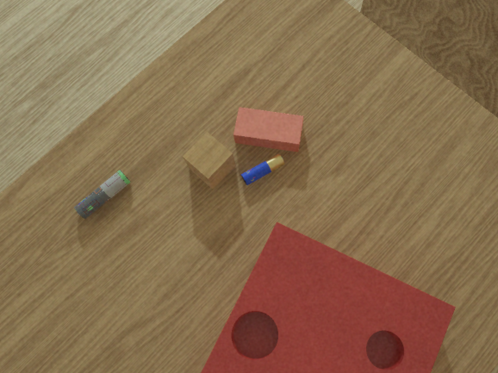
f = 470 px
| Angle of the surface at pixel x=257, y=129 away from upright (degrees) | 90 |
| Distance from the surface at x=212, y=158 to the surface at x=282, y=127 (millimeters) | 89 |
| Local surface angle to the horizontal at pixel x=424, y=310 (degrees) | 0 |
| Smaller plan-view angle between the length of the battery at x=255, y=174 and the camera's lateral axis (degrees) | 30 |
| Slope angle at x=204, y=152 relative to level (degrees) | 0 |
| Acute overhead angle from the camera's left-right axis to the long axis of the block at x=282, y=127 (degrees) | 10 |
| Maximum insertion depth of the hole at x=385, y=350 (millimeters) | 19 |
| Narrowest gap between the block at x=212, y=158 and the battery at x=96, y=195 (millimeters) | 67 |
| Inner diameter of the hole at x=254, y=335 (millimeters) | 43 |
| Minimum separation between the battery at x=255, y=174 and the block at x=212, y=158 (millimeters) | 14 |
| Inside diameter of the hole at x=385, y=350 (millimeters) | 34 |
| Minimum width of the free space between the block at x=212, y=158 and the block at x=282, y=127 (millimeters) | 20 |
